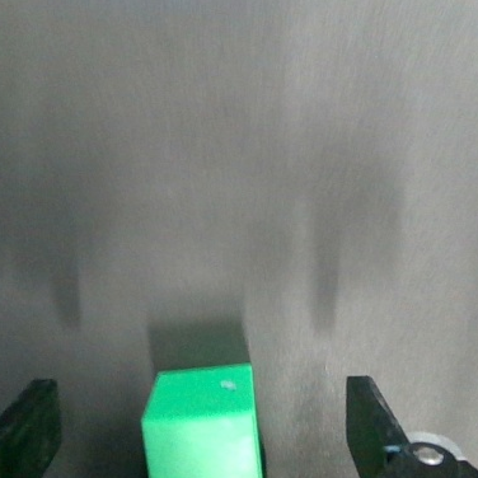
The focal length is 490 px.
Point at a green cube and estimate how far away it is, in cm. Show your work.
Pixel: (198, 422)
Edges: (145, 450), (258, 438)
Size in pixels = √((258 - 145)² + (450 - 438)²) = 114 px
True size ≈ 3.3 cm
Depth = focal length × true size / size in pixels = 490 × 3.3 / 114 = 14.2 cm
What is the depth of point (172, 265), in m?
0.180
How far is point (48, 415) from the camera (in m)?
0.144
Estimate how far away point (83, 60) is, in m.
0.172
